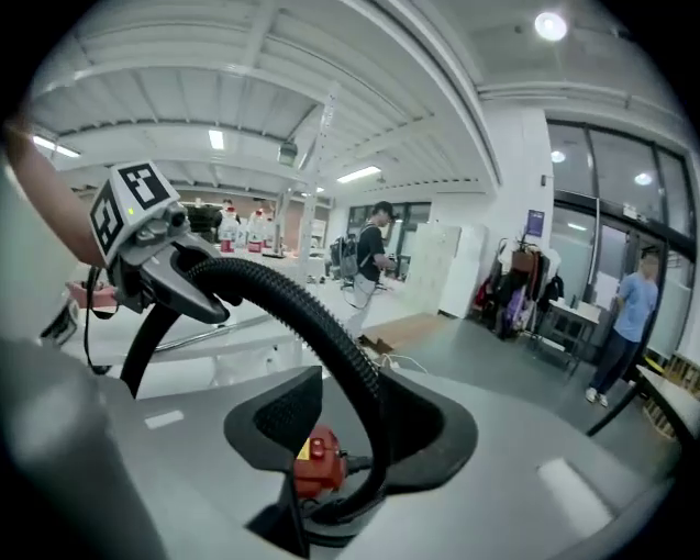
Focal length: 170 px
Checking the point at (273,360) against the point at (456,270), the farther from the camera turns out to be the point at (456,270).
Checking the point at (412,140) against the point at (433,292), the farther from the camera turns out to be the point at (433,292).
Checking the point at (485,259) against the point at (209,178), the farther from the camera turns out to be the point at (485,259).
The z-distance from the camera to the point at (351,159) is 9.0 feet.
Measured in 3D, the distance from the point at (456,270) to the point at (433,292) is 2.1 feet.
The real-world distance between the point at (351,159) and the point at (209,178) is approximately 9.1 feet.
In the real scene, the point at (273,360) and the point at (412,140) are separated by 11.1 feet, point to point.
